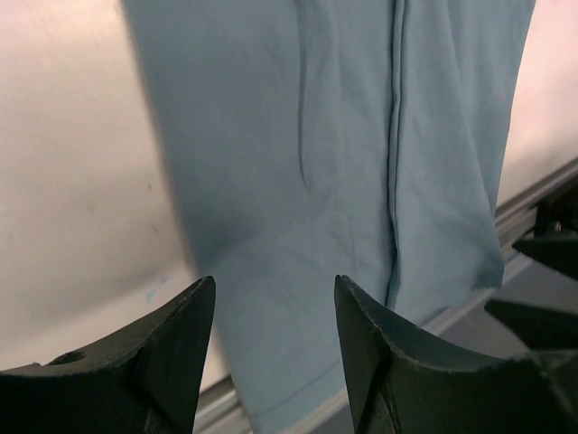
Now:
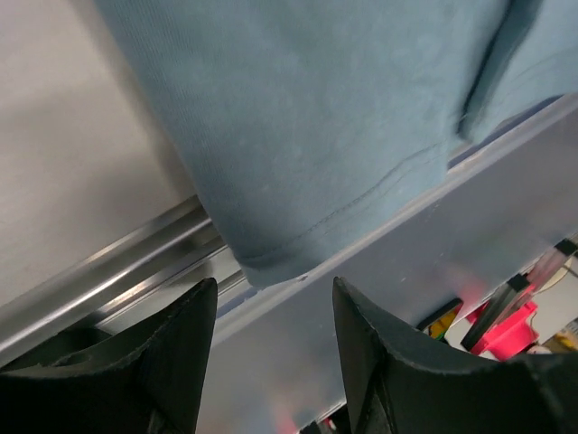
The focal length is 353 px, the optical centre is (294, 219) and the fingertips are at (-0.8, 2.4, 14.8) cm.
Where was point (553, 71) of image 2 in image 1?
[438, 293]
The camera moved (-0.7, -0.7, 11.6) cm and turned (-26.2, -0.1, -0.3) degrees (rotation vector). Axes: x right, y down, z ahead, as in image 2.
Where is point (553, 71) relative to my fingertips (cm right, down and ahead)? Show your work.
Same point in image 1: (438, 293)
Lens distortion: small
Corrected for the turn = (438, 293) rotated by (26.2, 0.1, 0.3) degrees = (440, 129)
Shift in x = 440 - 553 = -113 px
Pixels from centre = 440 - 294 = 146 px
Depth = (focal length · move right - pixels from centre · move ahead) / shift = (353 · (-0.7) - 146 · 11.6) / (-113) = (-247.1 - 1693.6) / (-113) = -1940.7 / (-113) = 17.2 cm
Right of the camera ≈ 12.8 cm
Down from the camera ≈ -7.3 cm
Offset = (right, down, depth) - fingertips = (12.8, -7.3, 17.2) - (-0.8, 2.4, 14.8) = (13.6, -9.7, 2.4) cm
If I closed now, would that point be between the fingertips? no
